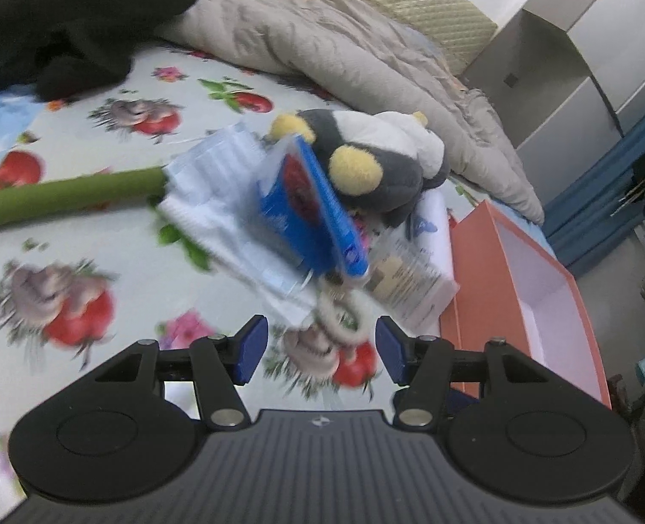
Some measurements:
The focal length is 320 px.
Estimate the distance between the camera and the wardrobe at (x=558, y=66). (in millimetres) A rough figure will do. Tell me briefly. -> I'd estimate 1354 mm.
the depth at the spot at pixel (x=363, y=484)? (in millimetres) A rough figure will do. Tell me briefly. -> 43 mm.
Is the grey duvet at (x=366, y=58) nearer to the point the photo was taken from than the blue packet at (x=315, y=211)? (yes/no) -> no
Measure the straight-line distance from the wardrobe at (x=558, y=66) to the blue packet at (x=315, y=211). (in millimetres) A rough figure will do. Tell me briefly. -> Just about 2241 mm.
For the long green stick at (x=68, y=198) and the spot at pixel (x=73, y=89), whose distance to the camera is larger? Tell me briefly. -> My answer is the spot at pixel (x=73, y=89).
